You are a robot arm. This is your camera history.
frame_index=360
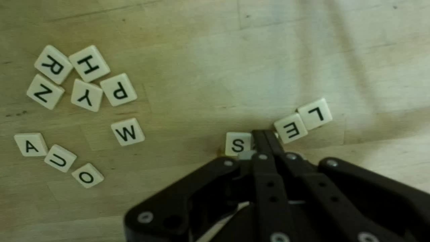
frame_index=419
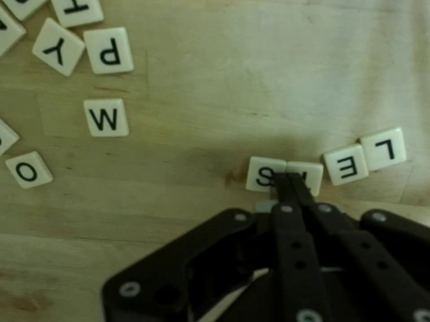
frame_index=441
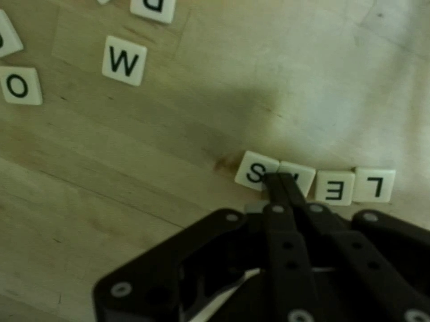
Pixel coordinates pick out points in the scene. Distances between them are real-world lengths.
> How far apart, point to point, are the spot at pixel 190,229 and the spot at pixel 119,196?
9.3cm
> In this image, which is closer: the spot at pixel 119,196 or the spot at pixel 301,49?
The spot at pixel 301,49
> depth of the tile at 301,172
16.8cm
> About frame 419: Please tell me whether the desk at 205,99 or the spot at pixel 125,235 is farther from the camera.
The spot at pixel 125,235
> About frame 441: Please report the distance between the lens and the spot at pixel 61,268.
22.3cm
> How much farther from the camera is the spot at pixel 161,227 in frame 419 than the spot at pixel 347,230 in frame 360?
12.4cm
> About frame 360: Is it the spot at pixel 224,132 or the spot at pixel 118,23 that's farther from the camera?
The spot at pixel 224,132
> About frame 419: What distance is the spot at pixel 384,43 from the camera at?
14.0cm
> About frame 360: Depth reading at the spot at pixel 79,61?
15.5cm
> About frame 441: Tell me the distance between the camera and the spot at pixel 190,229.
11.3cm
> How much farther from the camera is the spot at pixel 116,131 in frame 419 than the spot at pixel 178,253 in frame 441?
6.5cm
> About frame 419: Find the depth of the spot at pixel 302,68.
14.8cm
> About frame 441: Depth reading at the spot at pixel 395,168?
16.4cm
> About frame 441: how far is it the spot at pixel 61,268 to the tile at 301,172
17.2cm
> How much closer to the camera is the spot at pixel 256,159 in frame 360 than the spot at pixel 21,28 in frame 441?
3.1cm
